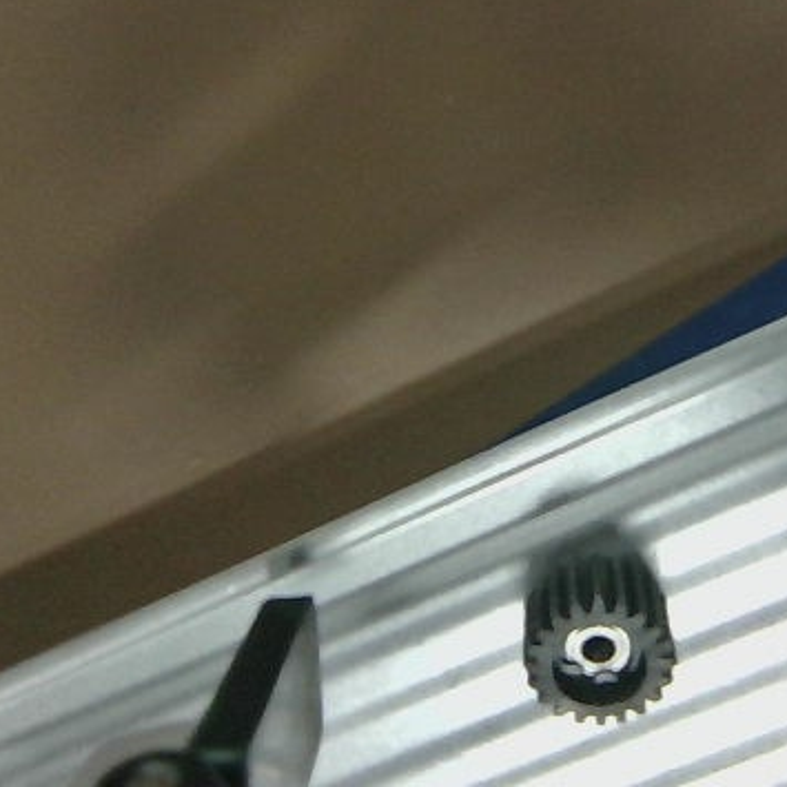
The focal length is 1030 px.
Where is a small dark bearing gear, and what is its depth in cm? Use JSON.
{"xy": [599, 655], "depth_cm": 15.0}
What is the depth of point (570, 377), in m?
0.152
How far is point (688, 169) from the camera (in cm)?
14.5
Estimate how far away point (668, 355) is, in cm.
15.0
